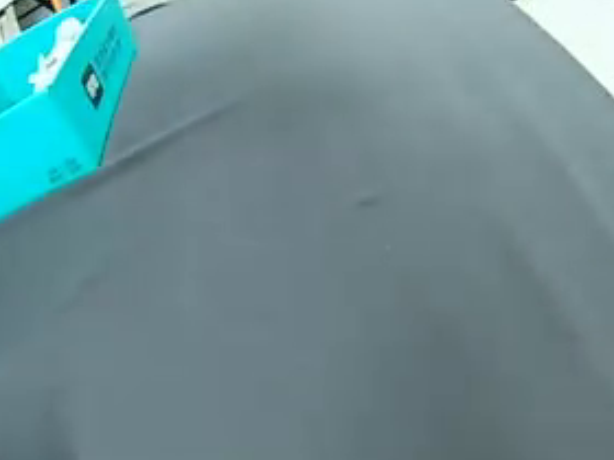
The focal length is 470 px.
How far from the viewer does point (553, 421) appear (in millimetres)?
271

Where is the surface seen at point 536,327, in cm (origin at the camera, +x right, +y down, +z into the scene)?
(17.5, 7.3, 32.0)

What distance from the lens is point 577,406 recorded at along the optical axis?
27.3 cm

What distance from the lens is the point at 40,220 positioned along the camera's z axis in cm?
53.3

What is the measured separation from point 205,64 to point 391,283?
487mm

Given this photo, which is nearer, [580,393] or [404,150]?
[580,393]

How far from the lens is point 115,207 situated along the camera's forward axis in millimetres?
505

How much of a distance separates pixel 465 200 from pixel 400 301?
0.125 metres

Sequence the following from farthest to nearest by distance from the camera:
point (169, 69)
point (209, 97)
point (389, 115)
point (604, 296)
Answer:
point (169, 69), point (209, 97), point (389, 115), point (604, 296)

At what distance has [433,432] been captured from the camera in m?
0.287

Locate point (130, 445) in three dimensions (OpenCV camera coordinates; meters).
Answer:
(-0.152, 0.161, 0.327)

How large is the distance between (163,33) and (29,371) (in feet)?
2.123

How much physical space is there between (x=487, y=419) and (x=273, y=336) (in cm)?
17.7

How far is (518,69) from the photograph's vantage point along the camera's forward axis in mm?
542

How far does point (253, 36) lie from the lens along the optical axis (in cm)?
70.8

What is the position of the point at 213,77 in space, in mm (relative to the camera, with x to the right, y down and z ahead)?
(-142, -221, 641)

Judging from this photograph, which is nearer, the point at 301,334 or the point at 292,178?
the point at 301,334

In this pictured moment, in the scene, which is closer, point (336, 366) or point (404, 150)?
point (336, 366)

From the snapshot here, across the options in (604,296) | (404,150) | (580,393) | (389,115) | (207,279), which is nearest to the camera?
(580,393)

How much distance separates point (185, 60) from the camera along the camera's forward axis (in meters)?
0.702

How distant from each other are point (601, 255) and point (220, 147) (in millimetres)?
415

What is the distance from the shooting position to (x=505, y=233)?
380 millimetres

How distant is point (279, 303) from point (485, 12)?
23.25 inches
